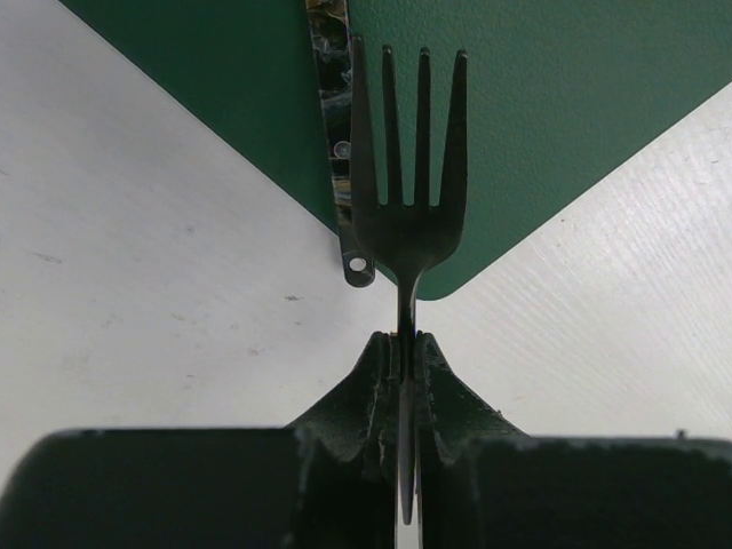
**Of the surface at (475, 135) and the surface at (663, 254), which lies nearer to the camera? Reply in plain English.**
The surface at (475, 135) is closer.

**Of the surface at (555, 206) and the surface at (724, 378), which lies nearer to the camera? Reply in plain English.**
The surface at (555, 206) is closer.

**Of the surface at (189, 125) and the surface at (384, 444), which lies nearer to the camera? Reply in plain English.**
The surface at (384, 444) is closer.

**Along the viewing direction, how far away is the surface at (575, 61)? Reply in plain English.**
It's roughly 6.2 in from the lens.

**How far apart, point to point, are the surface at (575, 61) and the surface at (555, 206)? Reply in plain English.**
I get 2.1 in.

